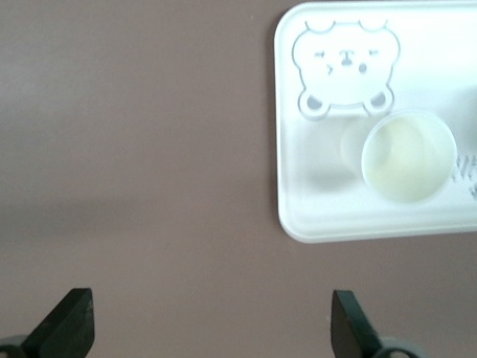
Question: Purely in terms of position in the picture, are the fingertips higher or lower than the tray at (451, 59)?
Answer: The fingertips are lower in the picture.

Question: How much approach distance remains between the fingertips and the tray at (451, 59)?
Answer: Estimated 236 millimetres.

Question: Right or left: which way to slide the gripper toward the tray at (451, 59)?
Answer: Right!

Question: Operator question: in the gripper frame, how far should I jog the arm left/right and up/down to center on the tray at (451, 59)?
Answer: It's 215 millimetres to the right and 137 millimetres up.

